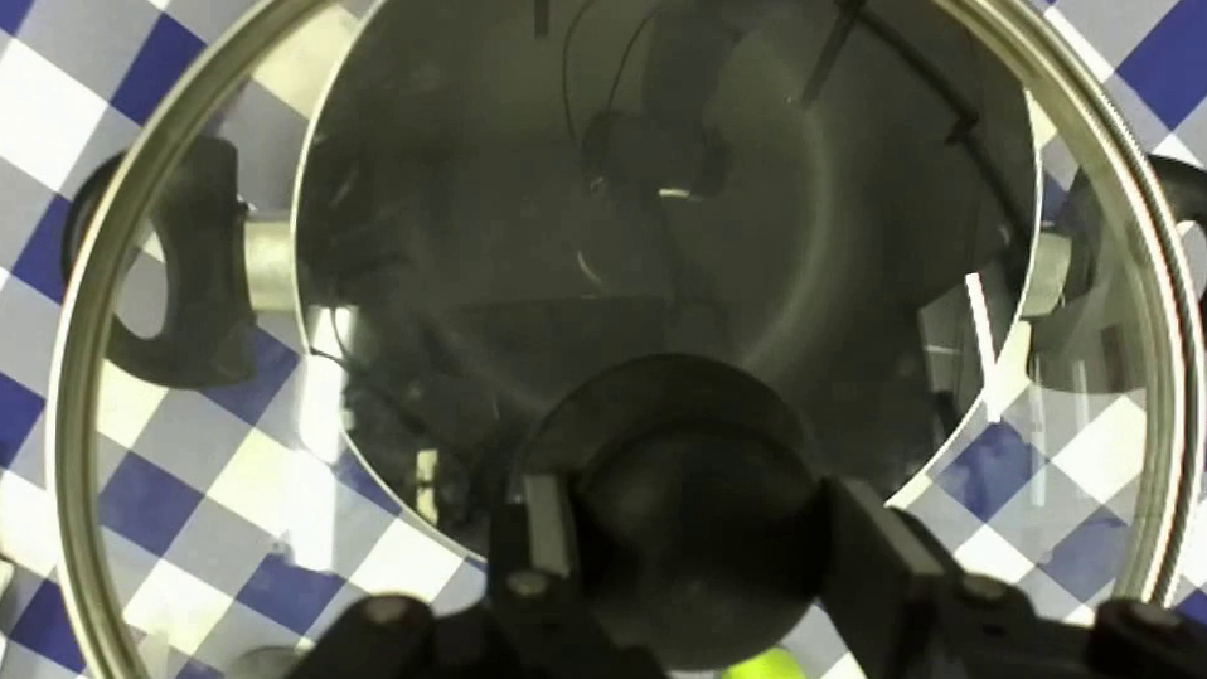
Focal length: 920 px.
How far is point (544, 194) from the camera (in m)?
0.200
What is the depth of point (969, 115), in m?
0.199
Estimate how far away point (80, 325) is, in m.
0.188
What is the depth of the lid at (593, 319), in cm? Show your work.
Real size: about 23.4 cm
Edges: (53, 422), (1168, 210)
Size in pixels = sqrt((1168 - 53)^2 + (422 - 210)^2) = 1135 px
Depth = focal length * real size / size in pixels = 920 * 23.4 / 1135 = 19.0 cm
